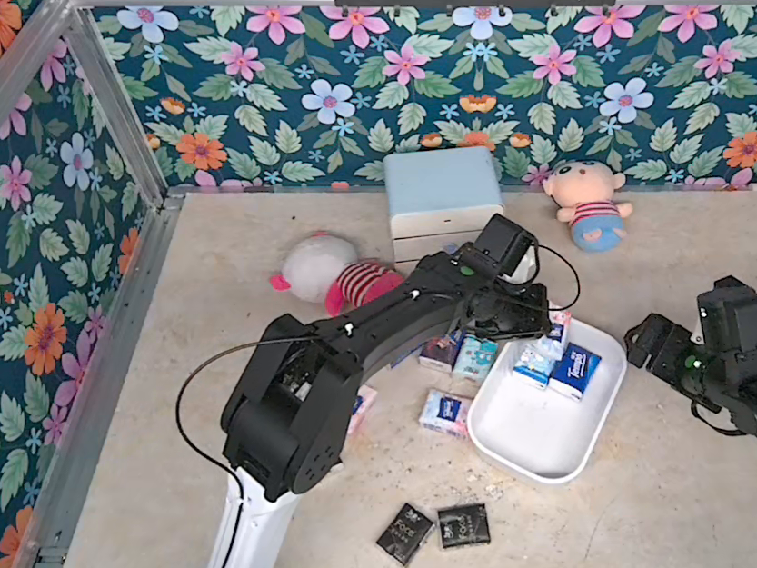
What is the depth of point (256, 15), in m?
1.00
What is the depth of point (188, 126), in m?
1.16
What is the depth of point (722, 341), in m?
0.67
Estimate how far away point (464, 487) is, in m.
0.88
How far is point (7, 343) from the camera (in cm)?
87.5
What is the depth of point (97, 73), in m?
1.04
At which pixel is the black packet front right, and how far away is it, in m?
(460, 525), 0.833 m
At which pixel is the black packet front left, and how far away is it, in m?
(408, 527), 0.830 m
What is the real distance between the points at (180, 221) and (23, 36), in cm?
40.1
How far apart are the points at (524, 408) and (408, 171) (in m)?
0.40
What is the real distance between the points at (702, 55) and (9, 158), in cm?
101.6
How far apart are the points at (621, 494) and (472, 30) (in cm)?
70.1
